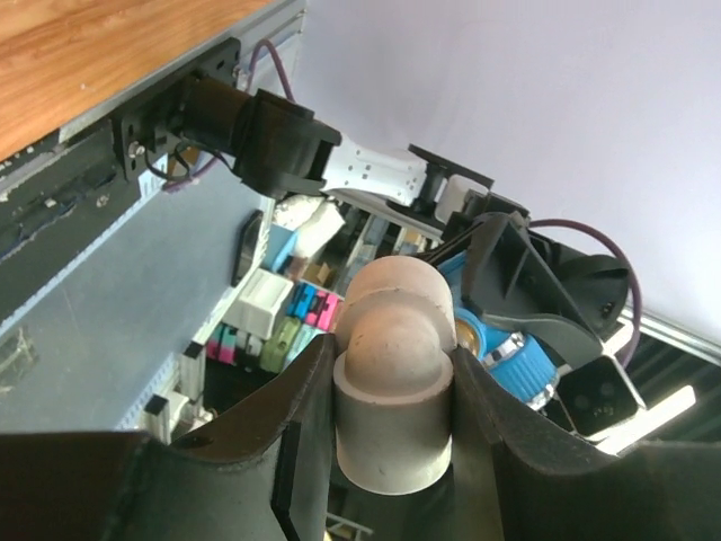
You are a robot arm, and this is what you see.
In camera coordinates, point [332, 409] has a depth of 12.1 centimetres.
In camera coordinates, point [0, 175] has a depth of 31.6 centimetres.
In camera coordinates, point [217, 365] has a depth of 437.5 centimetres.
